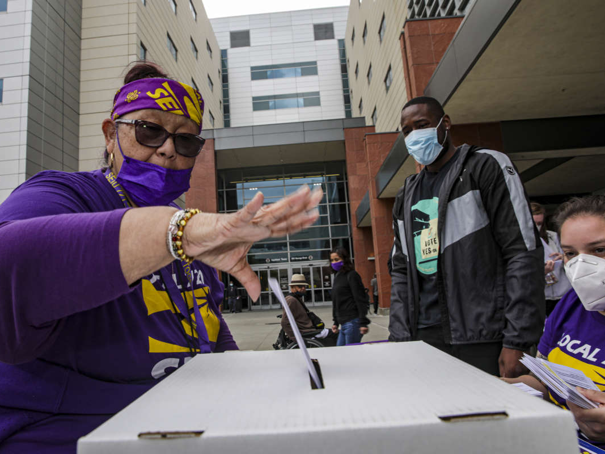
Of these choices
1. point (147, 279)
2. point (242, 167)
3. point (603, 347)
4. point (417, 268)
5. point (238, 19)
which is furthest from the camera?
point (238, 19)

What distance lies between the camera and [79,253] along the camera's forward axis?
64 centimetres

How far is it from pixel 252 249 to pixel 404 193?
69.1 feet

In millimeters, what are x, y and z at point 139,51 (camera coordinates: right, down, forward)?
(-6826, -7315, 16115)

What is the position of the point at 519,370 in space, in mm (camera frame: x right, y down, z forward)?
(952, 629, 1662)

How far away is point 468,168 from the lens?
201 cm

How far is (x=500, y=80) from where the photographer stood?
5742 millimetres

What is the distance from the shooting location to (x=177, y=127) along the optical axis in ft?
4.26

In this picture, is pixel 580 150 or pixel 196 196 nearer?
pixel 580 150

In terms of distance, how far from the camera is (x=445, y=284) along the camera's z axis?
6.39 feet

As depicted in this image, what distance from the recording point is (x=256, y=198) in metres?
0.65

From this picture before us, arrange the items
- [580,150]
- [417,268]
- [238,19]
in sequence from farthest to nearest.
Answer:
[238,19]
[580,150]
[417,268]

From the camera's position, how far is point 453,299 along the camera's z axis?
74.8 inches

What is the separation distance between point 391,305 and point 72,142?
54.2ft

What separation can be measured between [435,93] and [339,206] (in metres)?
16.4

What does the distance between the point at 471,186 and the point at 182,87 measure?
1461mm

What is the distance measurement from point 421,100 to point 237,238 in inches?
89.4

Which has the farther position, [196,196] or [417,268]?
[196,196]

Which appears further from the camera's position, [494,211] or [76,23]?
[76,23]

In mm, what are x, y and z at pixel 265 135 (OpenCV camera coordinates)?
(-1968, -4903, 20523)

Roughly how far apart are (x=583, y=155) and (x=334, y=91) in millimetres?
23876

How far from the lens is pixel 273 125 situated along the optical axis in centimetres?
2055

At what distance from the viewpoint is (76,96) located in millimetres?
15655
